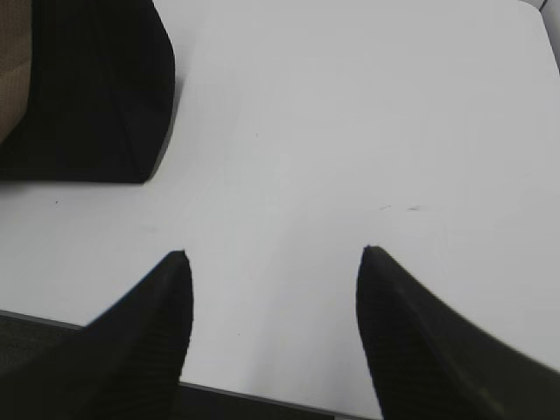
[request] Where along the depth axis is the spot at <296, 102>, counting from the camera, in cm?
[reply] It's 46 centimeters away.
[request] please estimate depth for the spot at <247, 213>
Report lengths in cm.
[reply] I'd say 38 centimeters.
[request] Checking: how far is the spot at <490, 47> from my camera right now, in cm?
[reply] Roughly 52 centimeters.
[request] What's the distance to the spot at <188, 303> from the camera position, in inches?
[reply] 4 inches, roughly.
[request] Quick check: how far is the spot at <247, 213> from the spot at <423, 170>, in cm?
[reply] Roughly 18 centimeters in a straight line.
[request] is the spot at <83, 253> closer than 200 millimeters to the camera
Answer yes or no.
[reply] No.
